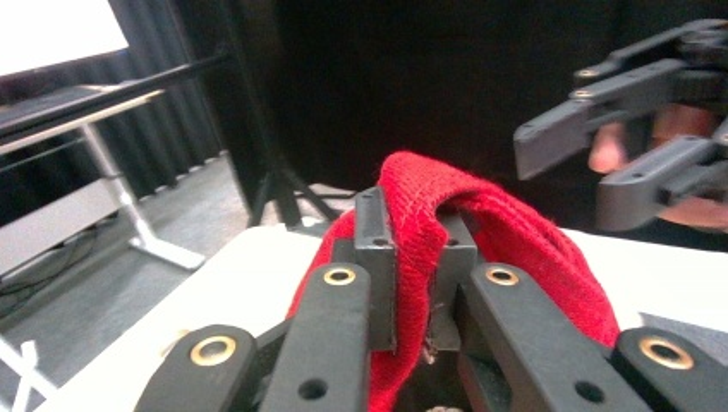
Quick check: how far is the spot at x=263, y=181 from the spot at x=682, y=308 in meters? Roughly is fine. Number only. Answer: 1.5
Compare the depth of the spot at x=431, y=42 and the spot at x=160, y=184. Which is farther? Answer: spot at x=160, y=184
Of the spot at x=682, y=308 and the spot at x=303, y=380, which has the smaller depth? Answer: spot at x=303, y=380
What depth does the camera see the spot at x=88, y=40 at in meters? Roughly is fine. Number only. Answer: 1.4
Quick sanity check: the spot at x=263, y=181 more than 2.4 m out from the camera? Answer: No
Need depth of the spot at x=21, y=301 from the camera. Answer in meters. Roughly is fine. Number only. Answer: 1.6
